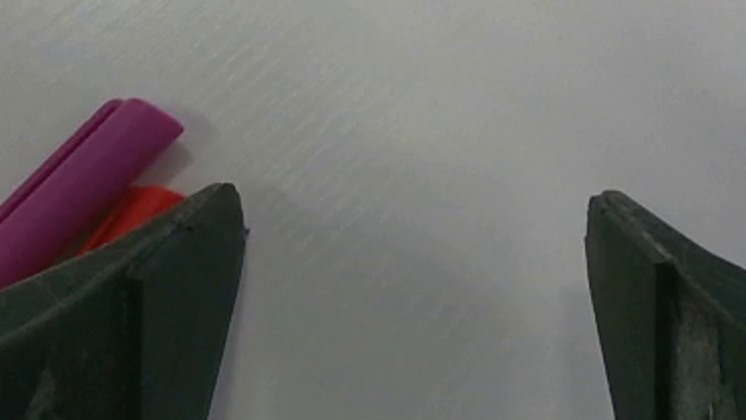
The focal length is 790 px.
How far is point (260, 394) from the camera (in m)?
0.147
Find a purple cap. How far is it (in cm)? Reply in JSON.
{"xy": [77, 183], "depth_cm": 13.6}
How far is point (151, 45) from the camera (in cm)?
15.4
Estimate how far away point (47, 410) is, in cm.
7.7
